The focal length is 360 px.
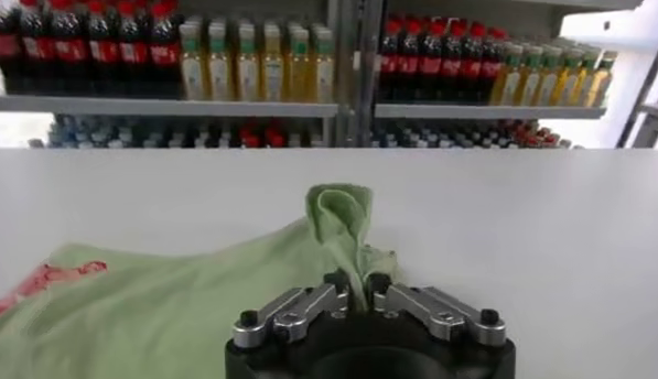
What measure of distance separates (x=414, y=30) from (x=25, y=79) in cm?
105.4

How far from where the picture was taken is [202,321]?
27.8 cm

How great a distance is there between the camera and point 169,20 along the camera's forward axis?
94.1 cm

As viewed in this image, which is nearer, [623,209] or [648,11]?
[623,209]

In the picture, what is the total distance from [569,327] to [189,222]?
1.206 ft

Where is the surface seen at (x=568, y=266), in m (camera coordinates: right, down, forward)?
(0.245, 0.078, 0.362)

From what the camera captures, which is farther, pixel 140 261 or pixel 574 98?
pixel 574 98

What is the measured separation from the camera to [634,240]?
409mm

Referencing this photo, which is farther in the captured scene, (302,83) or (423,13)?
(423,13)

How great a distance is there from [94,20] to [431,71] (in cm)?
92.4

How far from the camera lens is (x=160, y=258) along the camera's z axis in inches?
12.42

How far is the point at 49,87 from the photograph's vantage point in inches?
36.83

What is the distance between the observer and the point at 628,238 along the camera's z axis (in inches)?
16.26

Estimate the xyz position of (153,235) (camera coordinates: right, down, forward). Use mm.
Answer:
(-174, 45, 362)

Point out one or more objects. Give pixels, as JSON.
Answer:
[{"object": "green shirt", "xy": [337, 220]}]

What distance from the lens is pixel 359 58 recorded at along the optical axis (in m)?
0.935

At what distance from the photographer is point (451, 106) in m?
1.143

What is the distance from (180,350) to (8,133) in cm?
173.5
